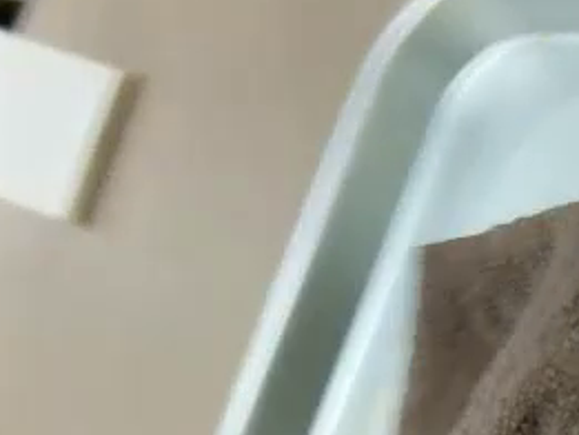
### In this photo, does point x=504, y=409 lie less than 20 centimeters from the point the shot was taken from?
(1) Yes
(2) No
(1) Yes

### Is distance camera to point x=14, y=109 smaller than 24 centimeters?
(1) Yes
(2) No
(2) No

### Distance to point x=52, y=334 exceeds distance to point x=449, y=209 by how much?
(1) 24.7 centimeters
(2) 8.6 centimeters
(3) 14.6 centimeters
(1) 24.7 centimeters

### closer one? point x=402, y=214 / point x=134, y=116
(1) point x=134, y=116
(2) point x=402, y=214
(2) point x=402, y=214

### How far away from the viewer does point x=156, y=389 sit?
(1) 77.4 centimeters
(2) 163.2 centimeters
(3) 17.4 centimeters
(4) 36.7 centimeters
(4) 36.7 centimeters

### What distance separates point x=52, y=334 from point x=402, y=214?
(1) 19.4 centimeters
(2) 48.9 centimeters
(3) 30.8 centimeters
(3) 30.8 centimeters

